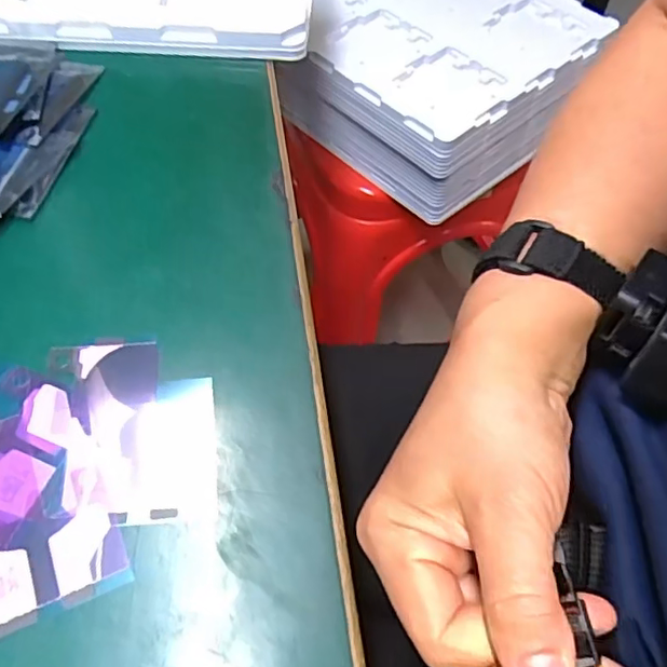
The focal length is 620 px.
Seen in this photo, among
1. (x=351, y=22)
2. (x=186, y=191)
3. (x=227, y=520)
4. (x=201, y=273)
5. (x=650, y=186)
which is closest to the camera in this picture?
(x=227, y=520)

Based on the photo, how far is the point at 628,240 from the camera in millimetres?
265

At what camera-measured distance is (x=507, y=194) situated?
0.763 meters

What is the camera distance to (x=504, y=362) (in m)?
0.234

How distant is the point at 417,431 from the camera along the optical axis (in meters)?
0.232

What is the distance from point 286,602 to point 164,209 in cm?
20.8

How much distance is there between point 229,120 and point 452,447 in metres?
0.254

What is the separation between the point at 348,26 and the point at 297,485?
0.586 meters

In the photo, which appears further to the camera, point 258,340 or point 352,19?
point 352,19

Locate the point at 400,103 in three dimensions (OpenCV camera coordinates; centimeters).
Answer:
(6.6, -22.7, 60.3)

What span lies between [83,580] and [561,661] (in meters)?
0.159

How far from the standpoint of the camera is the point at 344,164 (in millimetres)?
722

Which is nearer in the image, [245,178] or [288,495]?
[288,495]

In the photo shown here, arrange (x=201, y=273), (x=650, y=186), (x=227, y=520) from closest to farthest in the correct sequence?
(x=227, y=520), (x=650, y=186), (x=201, y=273)

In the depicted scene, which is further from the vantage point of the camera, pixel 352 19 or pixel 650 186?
pixel 352 19

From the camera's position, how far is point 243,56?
0.402 m

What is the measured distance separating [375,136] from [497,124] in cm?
12.2

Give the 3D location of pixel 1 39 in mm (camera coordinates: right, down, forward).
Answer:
(-214, -189, 378)

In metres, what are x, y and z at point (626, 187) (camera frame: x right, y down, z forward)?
(0.124, -0.063, 0.270)

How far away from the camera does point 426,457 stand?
0.221 m

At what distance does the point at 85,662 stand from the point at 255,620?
0.058m

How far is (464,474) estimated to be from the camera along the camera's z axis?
0.694ft

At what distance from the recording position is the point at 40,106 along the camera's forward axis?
1.143ft
